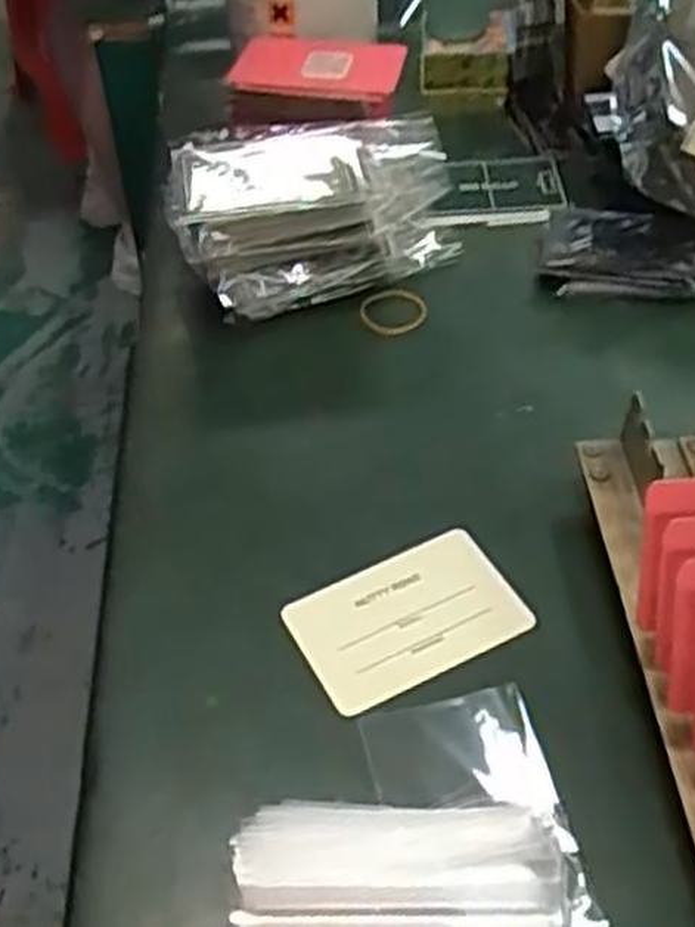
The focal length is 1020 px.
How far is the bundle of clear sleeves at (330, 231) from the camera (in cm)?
53.1
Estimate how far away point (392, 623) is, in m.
0.394
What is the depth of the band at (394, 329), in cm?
51.8
